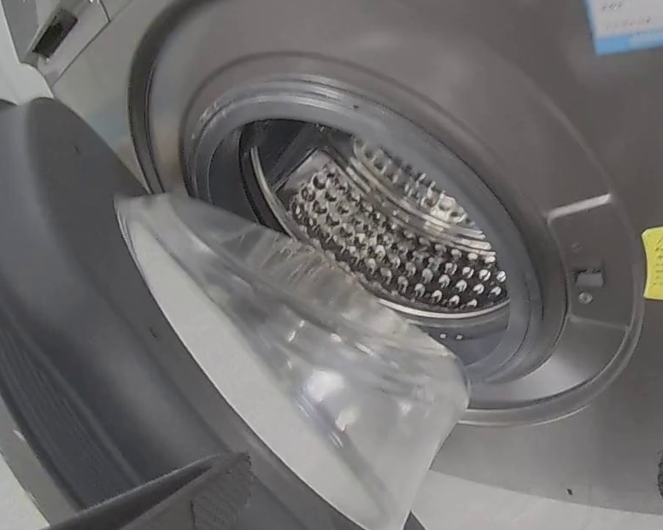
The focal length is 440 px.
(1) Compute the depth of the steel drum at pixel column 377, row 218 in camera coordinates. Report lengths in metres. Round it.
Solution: 0.64 m.
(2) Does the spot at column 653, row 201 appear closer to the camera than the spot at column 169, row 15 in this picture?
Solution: Yes.
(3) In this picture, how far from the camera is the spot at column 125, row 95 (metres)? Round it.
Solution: 0.36 m.
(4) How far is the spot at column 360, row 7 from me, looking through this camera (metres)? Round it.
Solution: 0.19 m.
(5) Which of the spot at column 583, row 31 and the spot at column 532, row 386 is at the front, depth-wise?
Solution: The spot at column 583, row 31.
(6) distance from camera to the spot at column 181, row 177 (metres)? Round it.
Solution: 0.42 m.
